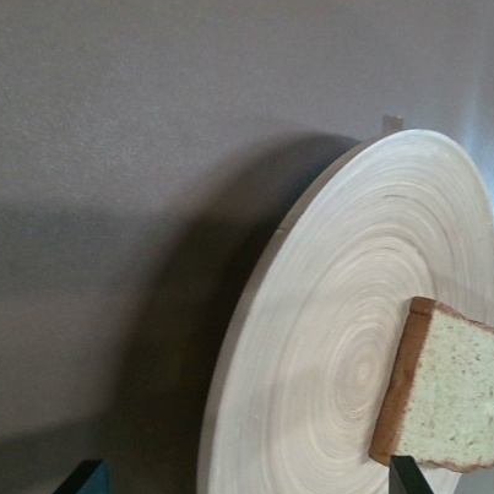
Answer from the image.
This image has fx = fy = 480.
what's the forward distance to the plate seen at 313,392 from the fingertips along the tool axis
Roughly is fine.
11 centimetres
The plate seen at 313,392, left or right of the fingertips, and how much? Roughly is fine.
right by 3 centimetres
